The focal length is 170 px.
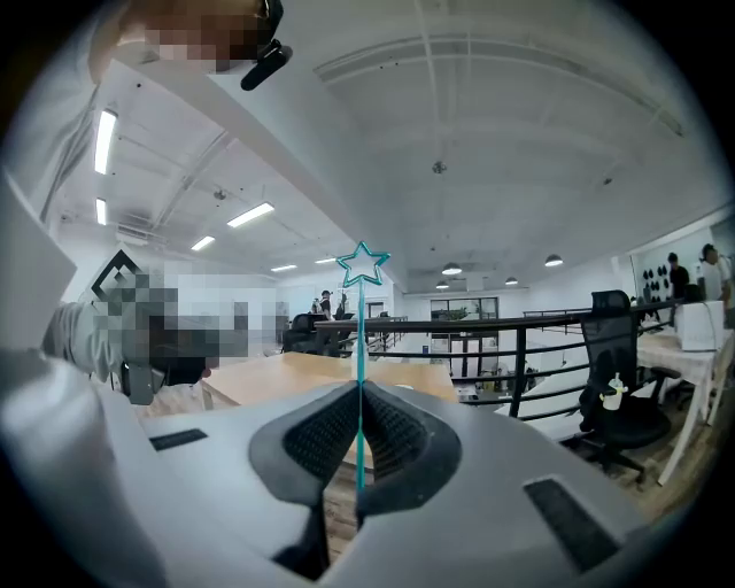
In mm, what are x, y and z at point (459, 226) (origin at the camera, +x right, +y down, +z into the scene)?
(2532, -1864, 4189)

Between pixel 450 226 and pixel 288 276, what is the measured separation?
5694 mm

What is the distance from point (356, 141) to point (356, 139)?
4.2 centimetres

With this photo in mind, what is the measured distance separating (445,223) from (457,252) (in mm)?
1915

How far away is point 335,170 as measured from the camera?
5.070 ft

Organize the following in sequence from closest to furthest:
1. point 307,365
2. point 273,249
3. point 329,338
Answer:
point 307,365
point 329,338
point 273,249

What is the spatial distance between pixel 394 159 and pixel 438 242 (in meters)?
3.306

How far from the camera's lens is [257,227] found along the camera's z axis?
13.440ft

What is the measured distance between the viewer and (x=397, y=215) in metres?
3.909

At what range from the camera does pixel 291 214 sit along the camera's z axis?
3713mm

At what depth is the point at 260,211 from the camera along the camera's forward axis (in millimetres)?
2426

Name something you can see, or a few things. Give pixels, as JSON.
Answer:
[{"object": "thin teal star stick", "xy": [361, 346]}]

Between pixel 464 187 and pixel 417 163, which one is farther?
pixel 464 187

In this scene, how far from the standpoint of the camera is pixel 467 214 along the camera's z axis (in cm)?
365.3

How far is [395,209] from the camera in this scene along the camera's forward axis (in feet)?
12.094

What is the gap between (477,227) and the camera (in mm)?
4143

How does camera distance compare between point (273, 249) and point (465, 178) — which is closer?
point (465, 178)

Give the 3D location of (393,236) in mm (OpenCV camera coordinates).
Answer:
(688, -1525, 4275)
